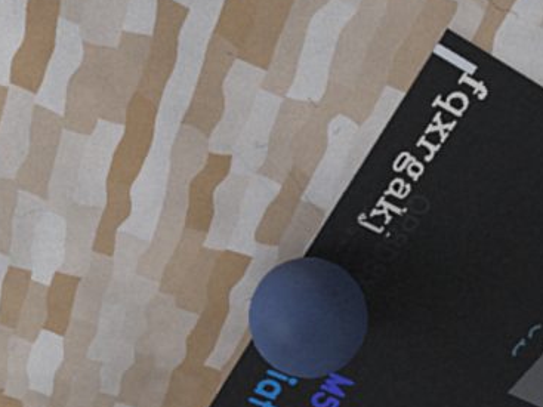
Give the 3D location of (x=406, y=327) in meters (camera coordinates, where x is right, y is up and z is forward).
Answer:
(0.052, -0.048, 0.206)

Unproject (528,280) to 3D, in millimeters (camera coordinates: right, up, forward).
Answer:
(96, -29, 197)

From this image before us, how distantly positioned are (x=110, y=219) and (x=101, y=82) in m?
0.047

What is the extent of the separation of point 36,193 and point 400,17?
0.131 metres

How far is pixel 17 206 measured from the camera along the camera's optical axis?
0.618 feet

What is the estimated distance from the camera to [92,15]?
0.163 metres

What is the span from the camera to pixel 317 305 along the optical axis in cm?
16.2

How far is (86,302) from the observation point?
0.670ft

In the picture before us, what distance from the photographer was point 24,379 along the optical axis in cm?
22.0

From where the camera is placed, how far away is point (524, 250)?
0.192 m

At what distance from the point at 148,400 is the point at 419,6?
18.0 cm

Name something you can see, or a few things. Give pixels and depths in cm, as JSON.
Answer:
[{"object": "ball", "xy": [308, 317], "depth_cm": 16.1}]

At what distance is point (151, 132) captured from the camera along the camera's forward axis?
0.177 metres

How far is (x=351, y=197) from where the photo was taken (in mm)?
185
